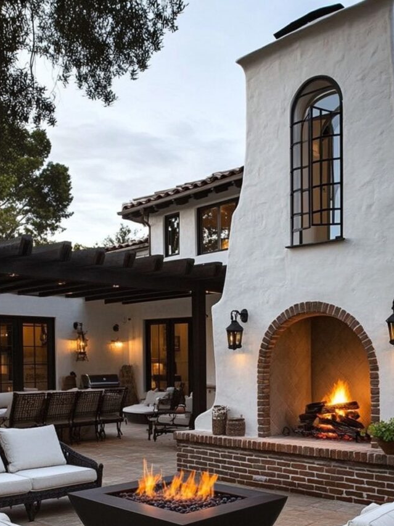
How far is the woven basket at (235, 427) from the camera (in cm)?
853.9
